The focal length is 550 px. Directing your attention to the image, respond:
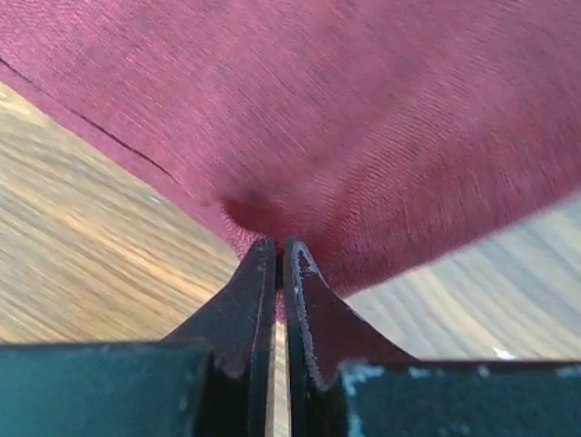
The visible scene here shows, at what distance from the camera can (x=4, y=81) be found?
0.17m

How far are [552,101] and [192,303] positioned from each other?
0.508ft

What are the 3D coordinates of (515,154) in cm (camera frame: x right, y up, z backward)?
(6.3, 1.8, -15.2)

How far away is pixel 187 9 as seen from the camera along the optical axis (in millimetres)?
145

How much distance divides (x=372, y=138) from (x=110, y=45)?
0.267 ft

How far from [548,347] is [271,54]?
14.2 centimetres

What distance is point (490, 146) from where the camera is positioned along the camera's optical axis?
6.00 inches

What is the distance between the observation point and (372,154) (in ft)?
0.53

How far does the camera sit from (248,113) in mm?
160

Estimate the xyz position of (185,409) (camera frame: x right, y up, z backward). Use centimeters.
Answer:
(-0.6, -1.1, -3.3)

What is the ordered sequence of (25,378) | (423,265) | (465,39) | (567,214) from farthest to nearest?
1. (423,265)
2. (567,214)
3. (465,39)
4. (25,378)

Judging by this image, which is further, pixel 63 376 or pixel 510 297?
pixel 510 297

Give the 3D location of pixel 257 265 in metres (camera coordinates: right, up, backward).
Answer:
(-0.007, -0.010, -0.122)

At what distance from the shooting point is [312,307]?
97 mm

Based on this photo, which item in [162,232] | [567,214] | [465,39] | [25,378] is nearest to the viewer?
[25,378]

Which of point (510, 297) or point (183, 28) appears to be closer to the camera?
point (183, 28)

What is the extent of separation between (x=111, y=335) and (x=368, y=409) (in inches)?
9.69

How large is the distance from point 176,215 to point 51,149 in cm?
5.0

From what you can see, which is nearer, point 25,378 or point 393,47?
point 25,378

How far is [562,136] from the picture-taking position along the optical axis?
0.479ft

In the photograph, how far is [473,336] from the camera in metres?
0.20

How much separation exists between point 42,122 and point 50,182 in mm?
27

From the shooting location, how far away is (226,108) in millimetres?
161
